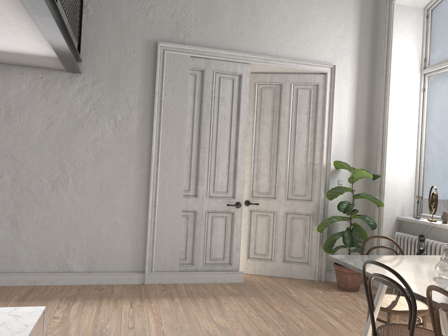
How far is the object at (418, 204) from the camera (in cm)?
496.7
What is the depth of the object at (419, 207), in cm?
484.0
